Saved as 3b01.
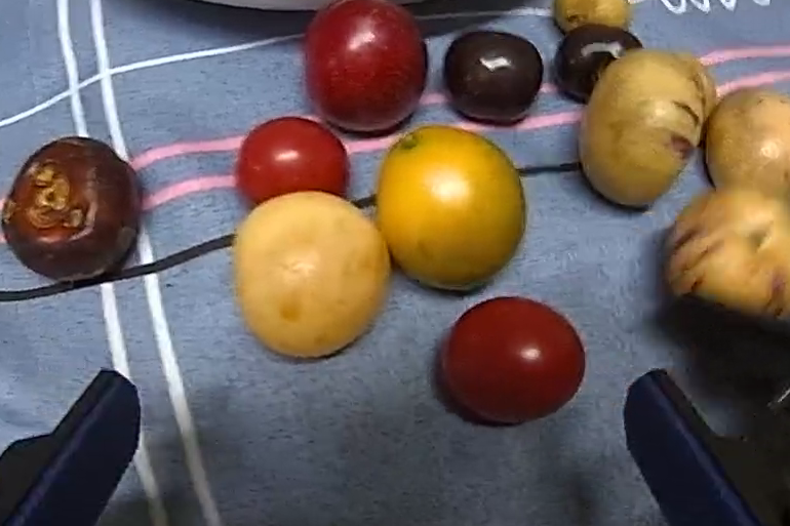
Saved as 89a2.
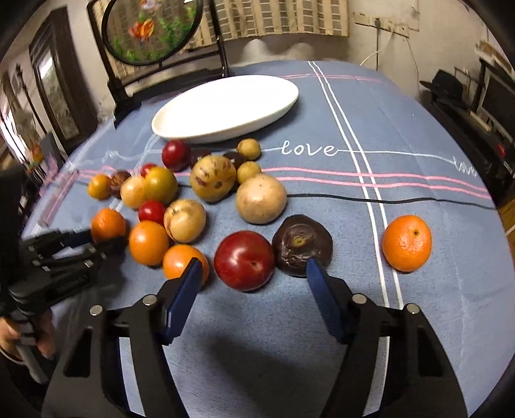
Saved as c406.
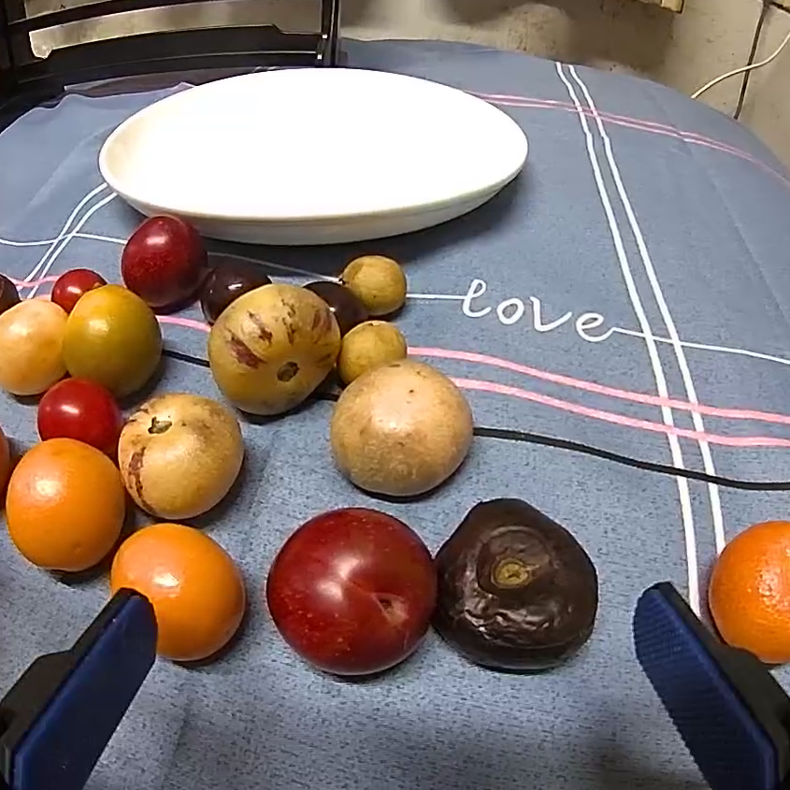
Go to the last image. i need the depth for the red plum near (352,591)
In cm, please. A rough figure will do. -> About 12 cm.
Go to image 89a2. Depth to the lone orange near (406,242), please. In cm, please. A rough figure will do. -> About 11 cm from the camera.
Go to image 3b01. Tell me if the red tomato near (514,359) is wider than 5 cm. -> no
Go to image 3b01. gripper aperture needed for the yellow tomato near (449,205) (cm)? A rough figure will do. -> About 4 cm, judging by the image.
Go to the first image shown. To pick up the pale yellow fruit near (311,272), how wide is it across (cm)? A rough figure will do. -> The pale yellow fruit near (311,272): about 4 cm.
